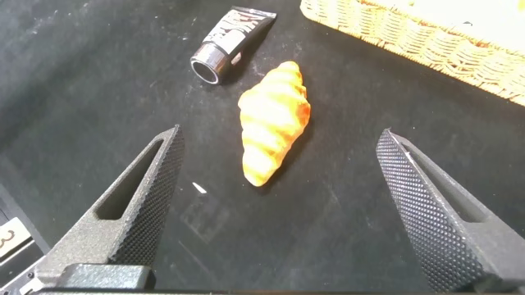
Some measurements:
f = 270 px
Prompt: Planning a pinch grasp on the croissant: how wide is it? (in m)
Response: around 0.078 meters

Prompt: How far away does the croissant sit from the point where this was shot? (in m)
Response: around 0.287 meters

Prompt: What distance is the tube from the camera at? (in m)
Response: around 0.343 meters

